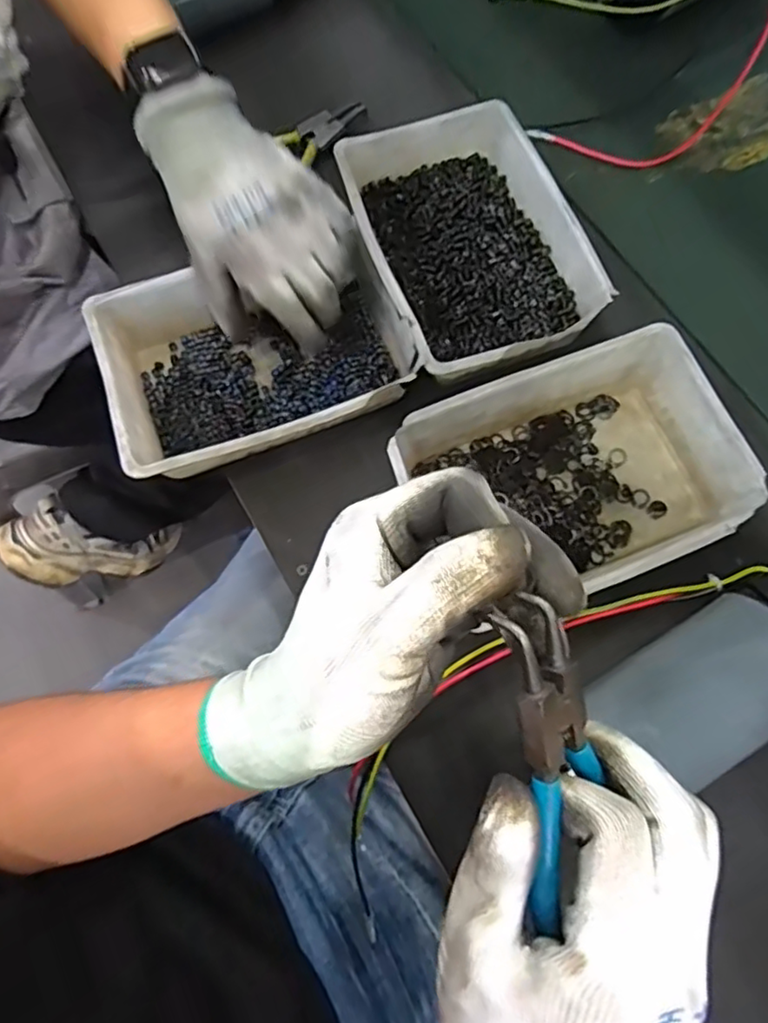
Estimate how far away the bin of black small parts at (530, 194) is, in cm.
47.1
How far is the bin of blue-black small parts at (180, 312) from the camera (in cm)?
44.3
